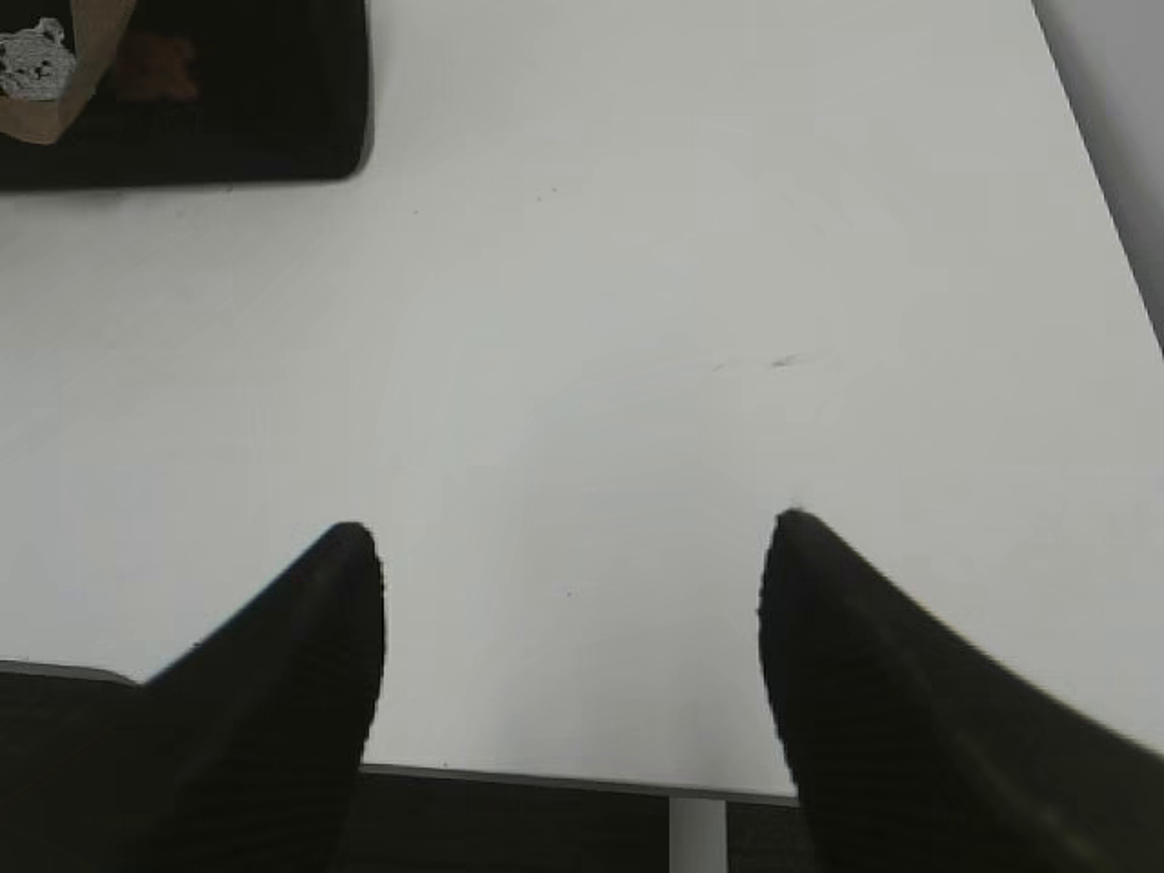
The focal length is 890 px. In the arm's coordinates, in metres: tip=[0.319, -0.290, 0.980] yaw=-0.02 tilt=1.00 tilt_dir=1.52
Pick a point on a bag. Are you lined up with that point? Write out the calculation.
Bag: at (55, 59)
Where the gripper would land if it went straight down: (546, 824)
Gap right in the picture ≈ -0.213 m
Gap up in the picture ≈ 0.295 m
Picture right, in the arm's axes = (cos(yaw), sin(yaw)) = (cos(-0.02), sin(-0.02)) = (1.000, -0.020)
Picture up, in the arm's axes = (-sin(yaw), cos(yaw)) = (0.020, 1.000)
Move = gap right × picture right + gap up × picture up = -0.213 × (1.000, -0.020) + 0.295 × (0.020, 1.000) = (-0.207, 0.299) m
Target = tip + move = (0.319, -0.290) + (-0.207, 0.299) = (0.112, 0.009) m
Length of the move = √((-0.207)² + 0.299²) = 0.364 m
Lined up (within 0.02 m)? 0.364 ≥ 0.02, so no
